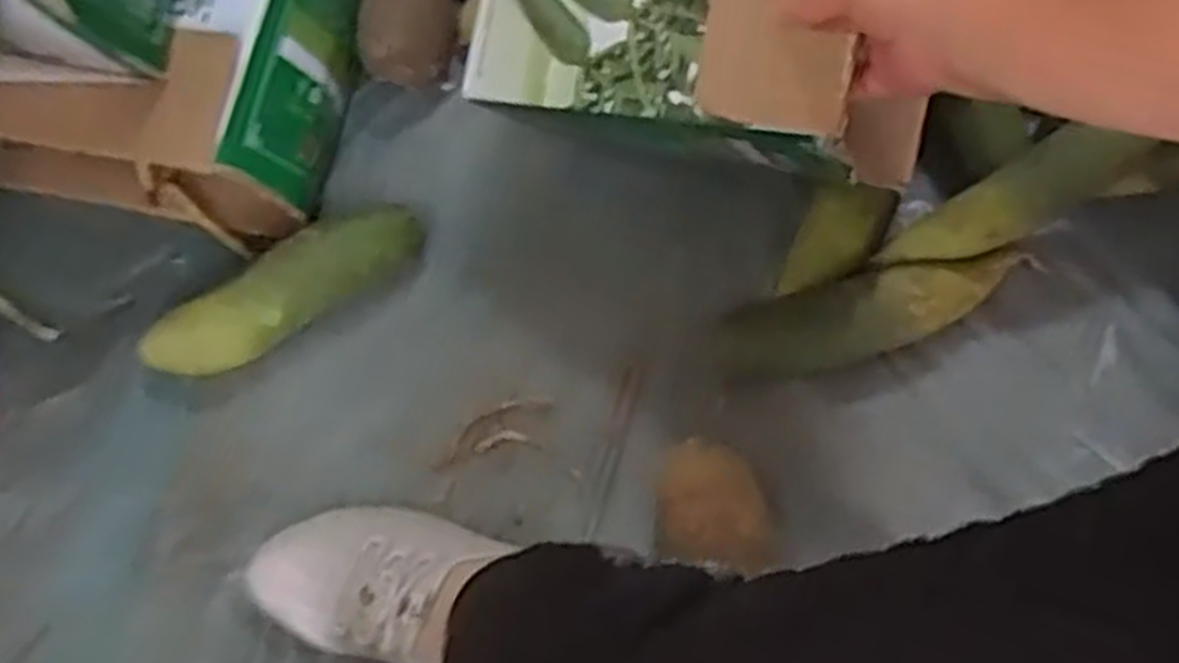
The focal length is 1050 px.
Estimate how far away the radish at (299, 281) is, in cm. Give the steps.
Endpoints: (150, 368), (413, 211)
True size ≈ 21.3 cm
Size in pixels = √((413 - 150)² + (368 - 211)²) = 306 px
Depth = focal length · true size / size in pixels = 1050 · 21.3 / 306 = 73.1 cm
